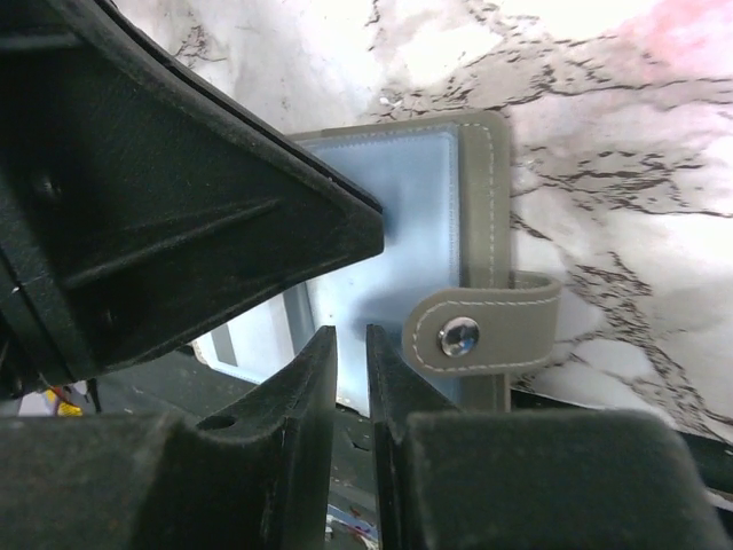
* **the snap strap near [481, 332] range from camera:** 101 millimetres
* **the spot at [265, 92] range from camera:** 151 millimetres
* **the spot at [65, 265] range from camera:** 84 millimetres
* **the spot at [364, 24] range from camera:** 123 millimetres
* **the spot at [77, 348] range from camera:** 89 millimetres
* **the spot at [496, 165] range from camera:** 112 millimetres
